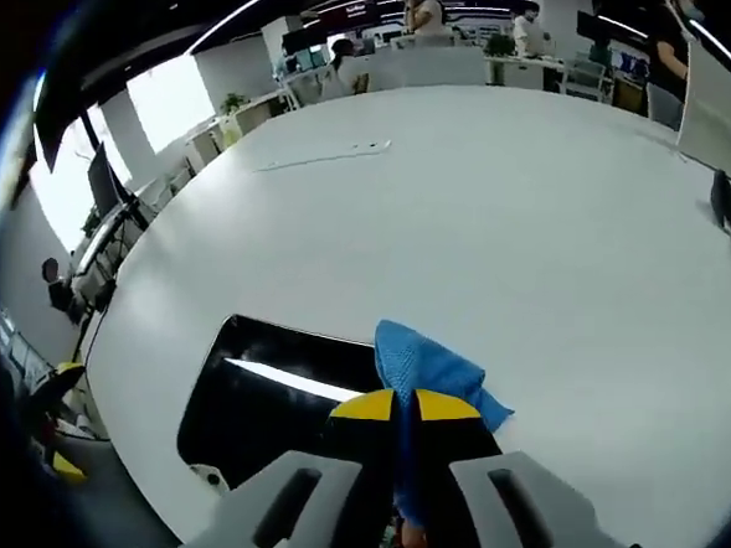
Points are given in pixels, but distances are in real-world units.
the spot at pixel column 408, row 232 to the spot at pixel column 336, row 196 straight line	0.13 m.
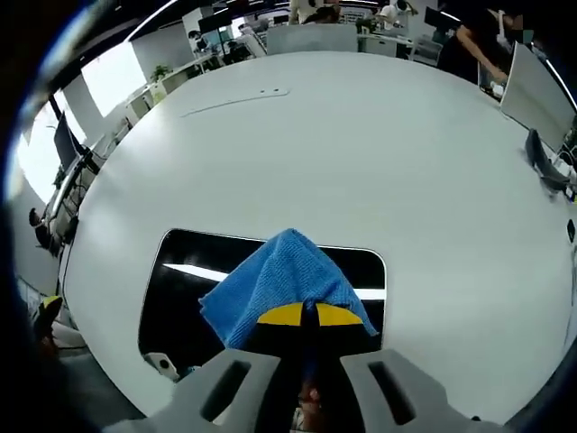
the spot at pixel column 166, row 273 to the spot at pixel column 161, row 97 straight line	4.23 m.
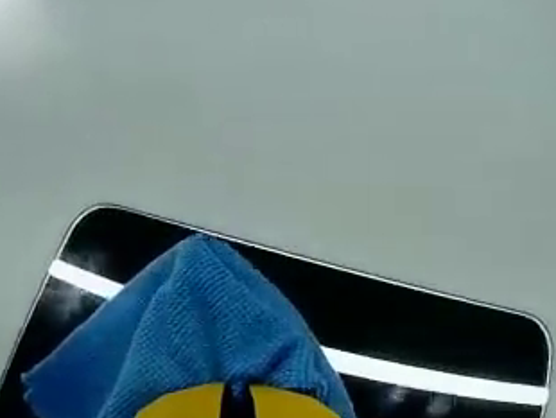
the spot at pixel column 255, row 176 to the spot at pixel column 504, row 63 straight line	0.21 m.
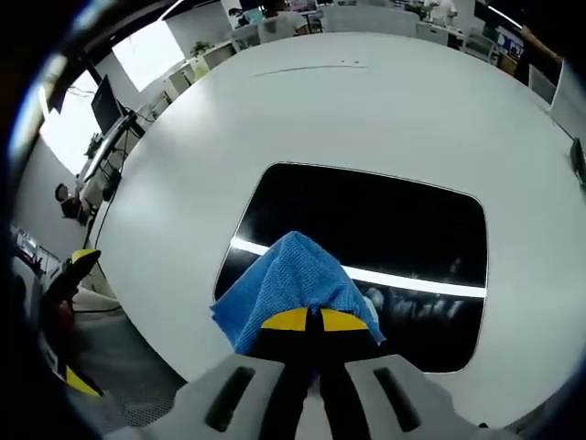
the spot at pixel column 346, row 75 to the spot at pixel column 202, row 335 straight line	0.45 m.
